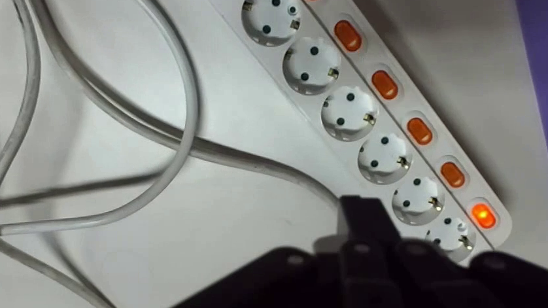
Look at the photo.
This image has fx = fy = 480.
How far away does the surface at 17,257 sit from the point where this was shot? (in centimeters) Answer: Estimated at 37.7 centimeters.
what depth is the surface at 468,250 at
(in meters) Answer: Approximately 0.366 meters.
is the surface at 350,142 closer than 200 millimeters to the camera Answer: No.
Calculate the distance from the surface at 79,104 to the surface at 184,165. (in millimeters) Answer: My estimate is 91 millimeters.
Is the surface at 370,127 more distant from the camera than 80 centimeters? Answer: No.
